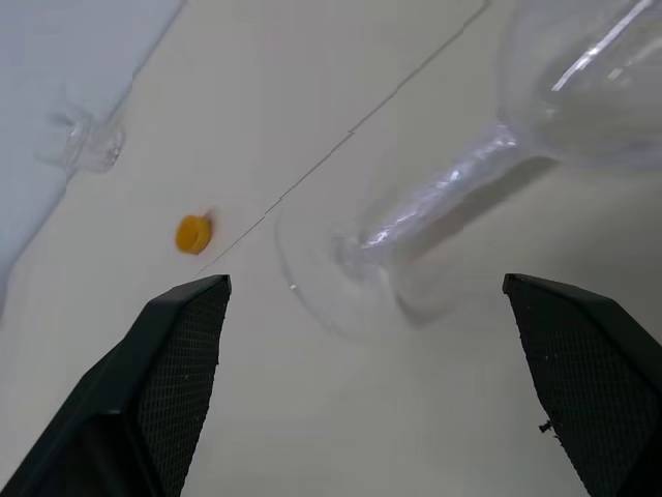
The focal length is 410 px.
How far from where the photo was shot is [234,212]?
305 mm

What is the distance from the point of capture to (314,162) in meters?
0.254

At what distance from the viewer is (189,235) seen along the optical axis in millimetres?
322

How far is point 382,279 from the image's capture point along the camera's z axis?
19.4 centimetres

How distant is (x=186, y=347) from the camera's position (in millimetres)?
73

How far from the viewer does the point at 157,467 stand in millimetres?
62

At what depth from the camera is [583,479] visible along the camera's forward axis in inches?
2.82

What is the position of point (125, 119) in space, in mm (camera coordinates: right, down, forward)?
(-268, -173, 543)

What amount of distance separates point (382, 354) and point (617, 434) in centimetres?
12.4

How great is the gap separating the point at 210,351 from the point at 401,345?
0.362 ft

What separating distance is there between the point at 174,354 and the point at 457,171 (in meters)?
0.140

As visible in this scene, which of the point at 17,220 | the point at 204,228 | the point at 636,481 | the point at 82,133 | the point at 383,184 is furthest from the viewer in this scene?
the point at 17,220

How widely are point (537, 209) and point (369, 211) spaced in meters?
0.083

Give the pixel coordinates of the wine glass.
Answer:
(487, 166)

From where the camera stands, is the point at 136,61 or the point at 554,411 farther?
the point at 136,61

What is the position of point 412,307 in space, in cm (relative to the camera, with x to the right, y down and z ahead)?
(3.8, 2.6, 17.9)

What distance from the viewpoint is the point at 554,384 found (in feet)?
0.263
